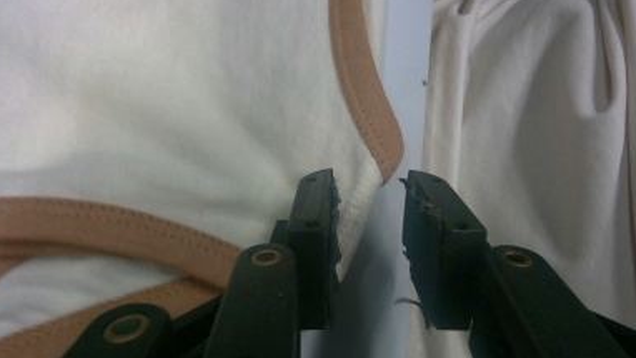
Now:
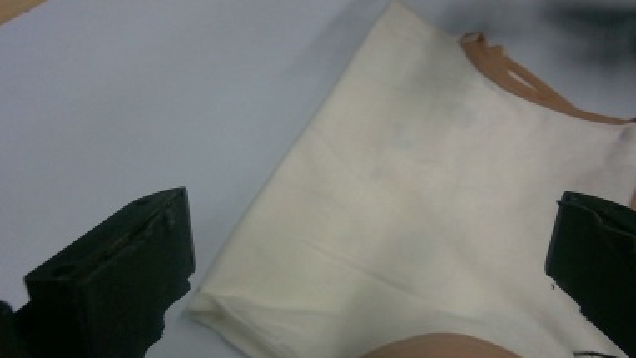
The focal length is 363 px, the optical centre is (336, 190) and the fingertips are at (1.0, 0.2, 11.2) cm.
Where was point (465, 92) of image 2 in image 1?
out of view
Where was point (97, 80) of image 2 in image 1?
out of view
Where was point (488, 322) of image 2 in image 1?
[71, 168]
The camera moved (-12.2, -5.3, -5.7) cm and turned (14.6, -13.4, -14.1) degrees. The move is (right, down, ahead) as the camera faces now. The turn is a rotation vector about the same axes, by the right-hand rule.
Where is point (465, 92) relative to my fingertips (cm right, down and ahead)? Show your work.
In image 1: out of view, so can't triangulate
Estimated depth ≈ 26.8 cm
Right of the camera = (x - centre x) * depth / focal length = (465 - 336) * 26.8 / 363 = 9.5 cm
Down from the camera = (y - centre y) * depth / focal length = (92 - 190) * 26.8 / 363 = -7.2 cm
Offset = (right, down, depth) - fingertips = (9.5, -7.2, 26.8) - (1.0, 0.2, 11.2) = (8.5, -7.4, 15.6) cm
Would the fingertips close on that exact spot? no
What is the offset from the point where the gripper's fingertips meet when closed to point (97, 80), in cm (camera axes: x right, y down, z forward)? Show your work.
In image 1: out of view, so can't triangulate
Estimated depth ≈ 25.1 cm
Right of the camera ≈ -16.7 cm
Down from the camera ≈ -7.7 cm
Offset = (right, down, depth) - fingertips = (-16.7, -7.7, 25.1) - (1.0, 0.2, 11.2) = (-17.7, -7.9, 13.9) cm
Would the fingertips close on that exact spot? no
